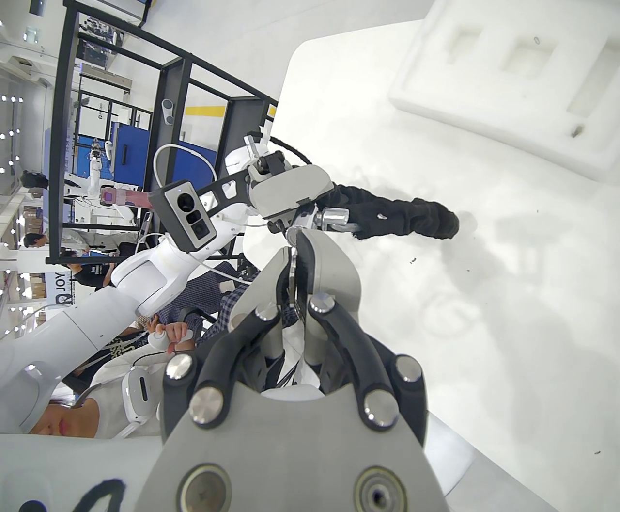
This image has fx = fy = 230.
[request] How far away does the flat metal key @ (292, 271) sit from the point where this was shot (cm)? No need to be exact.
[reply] 12 cm
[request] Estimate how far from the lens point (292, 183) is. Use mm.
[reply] 174 mm
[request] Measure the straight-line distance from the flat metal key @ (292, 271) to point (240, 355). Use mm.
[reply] 56 mm
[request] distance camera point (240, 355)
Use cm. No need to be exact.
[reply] 7 cm
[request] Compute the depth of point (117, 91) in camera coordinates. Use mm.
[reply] 4102 mm
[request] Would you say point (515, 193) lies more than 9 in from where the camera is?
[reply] yes
